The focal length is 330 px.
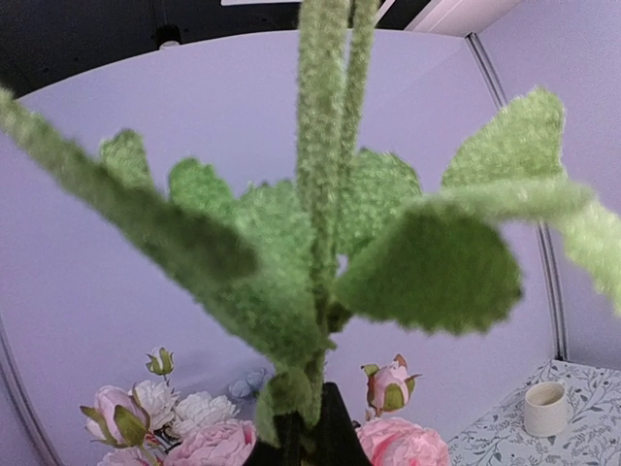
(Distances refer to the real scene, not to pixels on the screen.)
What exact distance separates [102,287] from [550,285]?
1.026 m

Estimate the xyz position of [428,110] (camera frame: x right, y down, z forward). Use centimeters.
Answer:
(26.3, -25.8, 65.7)

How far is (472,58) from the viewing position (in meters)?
0.736

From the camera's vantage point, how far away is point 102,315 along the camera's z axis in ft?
1.447

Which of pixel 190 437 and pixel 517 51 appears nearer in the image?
pixel 190 437

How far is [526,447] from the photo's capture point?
46.1 centimetres

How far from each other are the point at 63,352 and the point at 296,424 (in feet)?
1.779

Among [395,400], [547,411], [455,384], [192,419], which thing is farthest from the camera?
[455,384]

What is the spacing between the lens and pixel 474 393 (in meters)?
0.626

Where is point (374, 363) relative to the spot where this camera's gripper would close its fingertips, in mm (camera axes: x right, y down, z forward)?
(122, 195, 471)

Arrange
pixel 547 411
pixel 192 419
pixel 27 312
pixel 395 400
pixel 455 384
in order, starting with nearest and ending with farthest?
pixel 395 400, pixel 192 419, pixel 27 312, pixel 547 411, pixel 455 384

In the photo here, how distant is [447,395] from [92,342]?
68.8cm

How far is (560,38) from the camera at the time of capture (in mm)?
516

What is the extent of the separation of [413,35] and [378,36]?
0.359 ft

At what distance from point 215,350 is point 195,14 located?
2.887 m

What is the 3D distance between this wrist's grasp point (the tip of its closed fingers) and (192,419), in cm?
23.8

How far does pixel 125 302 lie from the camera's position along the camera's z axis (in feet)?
1.495

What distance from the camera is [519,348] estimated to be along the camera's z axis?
680 millimetres

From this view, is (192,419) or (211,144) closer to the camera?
(192,419)

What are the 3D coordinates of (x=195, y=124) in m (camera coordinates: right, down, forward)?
(-0.184, -0.171, 0.505)

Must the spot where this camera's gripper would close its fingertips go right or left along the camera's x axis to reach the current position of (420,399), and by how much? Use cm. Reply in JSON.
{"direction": "right", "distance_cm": 22.9}

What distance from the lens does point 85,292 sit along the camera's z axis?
437mm

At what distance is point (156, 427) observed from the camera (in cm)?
24.5

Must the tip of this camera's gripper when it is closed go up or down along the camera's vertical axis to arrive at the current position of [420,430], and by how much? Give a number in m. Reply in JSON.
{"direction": "down", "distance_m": 0.068}

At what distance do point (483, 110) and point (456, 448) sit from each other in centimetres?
80.1

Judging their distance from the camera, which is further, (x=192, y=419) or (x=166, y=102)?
(x=166, y=102)

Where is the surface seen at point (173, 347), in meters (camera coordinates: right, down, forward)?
(-0.211, 0.186, 0.469)
